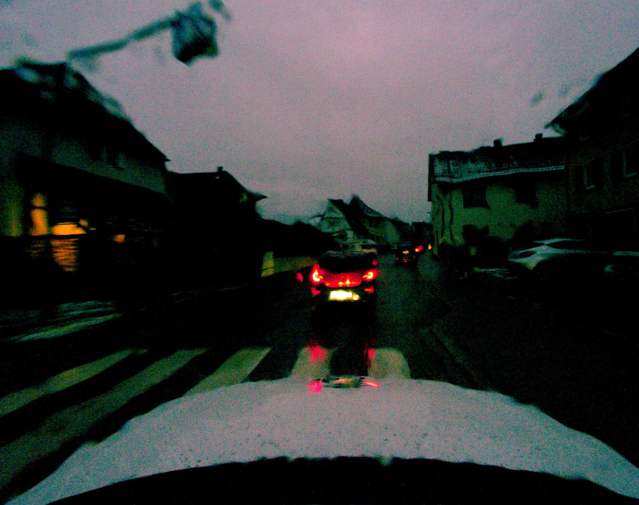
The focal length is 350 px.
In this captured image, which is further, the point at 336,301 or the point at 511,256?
the point at 511,256

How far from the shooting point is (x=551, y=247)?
10992mm

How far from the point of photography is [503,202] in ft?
76.8

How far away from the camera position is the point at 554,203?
22.3 meters

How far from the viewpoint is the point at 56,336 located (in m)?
6.77

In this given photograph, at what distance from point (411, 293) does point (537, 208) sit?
670 inches

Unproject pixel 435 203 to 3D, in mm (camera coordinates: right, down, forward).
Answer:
(9706, -4010, 28122)

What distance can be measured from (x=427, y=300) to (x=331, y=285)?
3.33 metres

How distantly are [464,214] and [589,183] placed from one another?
28.2 feet

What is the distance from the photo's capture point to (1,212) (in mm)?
12398

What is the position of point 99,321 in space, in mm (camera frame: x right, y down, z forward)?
(-4834, 1513, 7985)

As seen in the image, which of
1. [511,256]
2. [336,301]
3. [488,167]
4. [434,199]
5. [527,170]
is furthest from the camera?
[434,199]

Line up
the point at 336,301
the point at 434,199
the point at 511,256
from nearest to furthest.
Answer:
the point at 336,301, the point at 511,256, the point at 434,199

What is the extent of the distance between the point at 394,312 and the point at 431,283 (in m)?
6.11

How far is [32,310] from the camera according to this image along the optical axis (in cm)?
1021

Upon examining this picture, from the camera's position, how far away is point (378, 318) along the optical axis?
24.6ft

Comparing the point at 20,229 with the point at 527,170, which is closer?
the point at 20,229

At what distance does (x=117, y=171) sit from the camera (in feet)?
57.7

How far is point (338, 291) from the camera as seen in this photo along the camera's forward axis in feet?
25.6

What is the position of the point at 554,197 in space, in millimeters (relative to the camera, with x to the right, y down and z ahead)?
(15737, -3622, 22329)

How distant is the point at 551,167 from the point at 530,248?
1495 centimetres

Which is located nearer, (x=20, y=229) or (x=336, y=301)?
(x=336, y=301)

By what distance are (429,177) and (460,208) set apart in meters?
7.25
